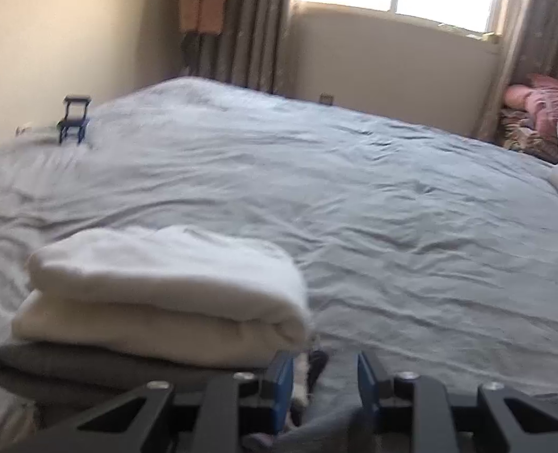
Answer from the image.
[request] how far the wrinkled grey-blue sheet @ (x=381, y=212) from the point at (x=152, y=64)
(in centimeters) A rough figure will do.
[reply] 204
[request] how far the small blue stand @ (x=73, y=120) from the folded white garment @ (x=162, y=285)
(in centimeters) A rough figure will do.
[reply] 83
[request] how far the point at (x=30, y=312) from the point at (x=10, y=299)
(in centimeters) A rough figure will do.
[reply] 21
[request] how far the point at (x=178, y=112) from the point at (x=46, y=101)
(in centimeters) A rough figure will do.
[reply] 92
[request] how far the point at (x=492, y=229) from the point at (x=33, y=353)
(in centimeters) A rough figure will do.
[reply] 67
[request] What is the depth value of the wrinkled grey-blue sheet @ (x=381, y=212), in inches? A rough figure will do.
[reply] 24
